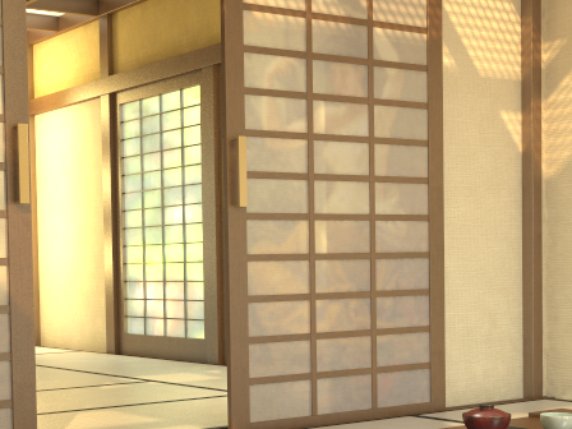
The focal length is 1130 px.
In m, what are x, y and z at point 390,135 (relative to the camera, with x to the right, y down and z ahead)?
(0.49, -0.37, 5.52)

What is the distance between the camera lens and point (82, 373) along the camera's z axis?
7.78 metres

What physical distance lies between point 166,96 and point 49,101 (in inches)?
72.7

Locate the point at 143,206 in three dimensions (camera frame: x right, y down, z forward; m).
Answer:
(-1.18, -0.07, 9.36)

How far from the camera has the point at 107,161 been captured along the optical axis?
968 centimetres

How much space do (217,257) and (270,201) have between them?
3.46 metres

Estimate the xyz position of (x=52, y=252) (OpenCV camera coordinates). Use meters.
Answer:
(-2.20, 0.35, 10.56)

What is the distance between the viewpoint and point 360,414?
5313 millimetres

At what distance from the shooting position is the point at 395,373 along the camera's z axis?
5477 millimetres

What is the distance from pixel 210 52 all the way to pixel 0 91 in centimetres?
434

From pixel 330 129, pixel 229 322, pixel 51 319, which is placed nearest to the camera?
pixel 229 322

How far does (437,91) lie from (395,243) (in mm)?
791

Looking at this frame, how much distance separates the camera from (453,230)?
5916 millimetres

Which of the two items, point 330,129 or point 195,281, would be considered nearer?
point 330,129

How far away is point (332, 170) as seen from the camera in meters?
5.28

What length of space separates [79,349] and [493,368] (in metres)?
5.06

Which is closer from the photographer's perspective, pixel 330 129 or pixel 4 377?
pixel 4 377

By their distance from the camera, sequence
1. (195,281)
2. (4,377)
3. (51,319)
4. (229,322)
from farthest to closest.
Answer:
1. (51,319)
2. (195,281)
3. (229,322)
4. (4,377)

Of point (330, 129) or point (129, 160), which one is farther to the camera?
point (129, 160)

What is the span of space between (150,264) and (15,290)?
506 centimetres

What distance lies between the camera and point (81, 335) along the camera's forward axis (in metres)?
10.1

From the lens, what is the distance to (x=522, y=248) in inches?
246

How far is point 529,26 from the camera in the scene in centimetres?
626
